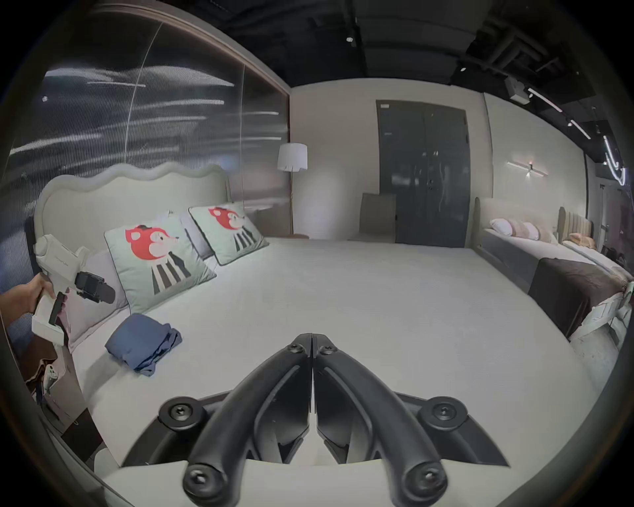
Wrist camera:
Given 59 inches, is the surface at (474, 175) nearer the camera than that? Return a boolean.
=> false
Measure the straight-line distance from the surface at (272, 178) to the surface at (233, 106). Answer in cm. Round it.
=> 109
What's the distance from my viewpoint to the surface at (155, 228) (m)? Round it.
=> 0.62
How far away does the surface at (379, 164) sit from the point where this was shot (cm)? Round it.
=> 240
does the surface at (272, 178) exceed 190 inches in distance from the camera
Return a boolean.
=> false
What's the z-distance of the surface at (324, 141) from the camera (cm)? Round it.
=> 249
